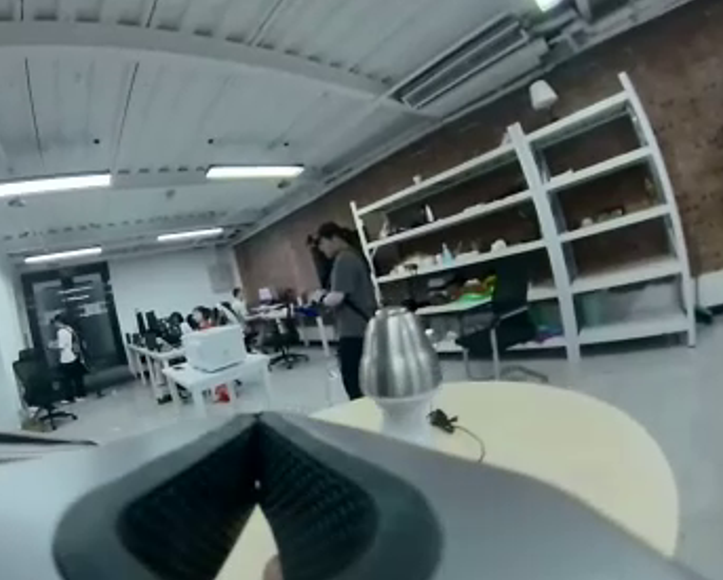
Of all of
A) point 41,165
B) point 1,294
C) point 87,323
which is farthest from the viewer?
point 87,323

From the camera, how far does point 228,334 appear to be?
196.5 centimetres

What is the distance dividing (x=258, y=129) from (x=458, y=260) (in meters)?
2.401

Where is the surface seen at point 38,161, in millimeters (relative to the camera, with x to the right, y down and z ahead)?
(-2791, -1127, 1712)

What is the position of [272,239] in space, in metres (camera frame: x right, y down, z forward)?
(-1.602, -0.927, 5.637)

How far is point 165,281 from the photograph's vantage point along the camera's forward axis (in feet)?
14.939

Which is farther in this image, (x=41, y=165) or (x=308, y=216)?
(x=308, y=216)

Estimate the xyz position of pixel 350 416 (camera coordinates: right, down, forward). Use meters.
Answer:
(-0.022, 0.409, 1.027)

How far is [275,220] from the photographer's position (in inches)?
212.08

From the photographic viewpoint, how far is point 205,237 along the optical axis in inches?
195.27

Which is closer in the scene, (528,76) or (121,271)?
(528,76)

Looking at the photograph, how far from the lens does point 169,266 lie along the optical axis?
4602 mm

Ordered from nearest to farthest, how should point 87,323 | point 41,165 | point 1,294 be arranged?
point 41,165, point 1,294, point 87,323

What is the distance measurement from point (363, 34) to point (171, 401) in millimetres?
4583

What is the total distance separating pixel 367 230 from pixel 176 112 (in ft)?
9.252

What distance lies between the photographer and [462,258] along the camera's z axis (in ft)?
10.379

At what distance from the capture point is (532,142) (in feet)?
8.325

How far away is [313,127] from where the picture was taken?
10.713 feet

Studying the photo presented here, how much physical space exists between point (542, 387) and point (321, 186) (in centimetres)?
439.3

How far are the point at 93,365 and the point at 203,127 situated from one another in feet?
14.852

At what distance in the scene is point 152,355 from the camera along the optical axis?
3.210m

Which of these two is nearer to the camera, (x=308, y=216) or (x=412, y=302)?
(x=412, y=302)

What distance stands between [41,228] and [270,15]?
4259 mm
